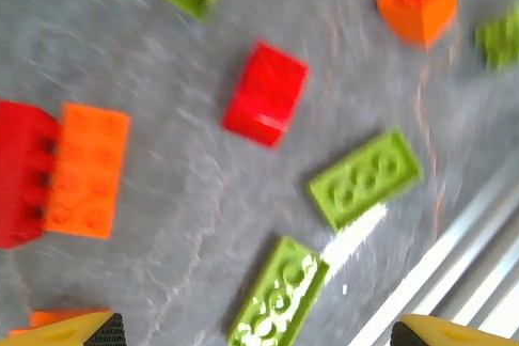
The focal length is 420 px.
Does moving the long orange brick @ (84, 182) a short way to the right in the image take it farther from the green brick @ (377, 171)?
no
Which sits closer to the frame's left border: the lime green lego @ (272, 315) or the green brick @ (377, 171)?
the lime green lego
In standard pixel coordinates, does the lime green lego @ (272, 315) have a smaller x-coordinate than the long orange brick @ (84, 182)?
no
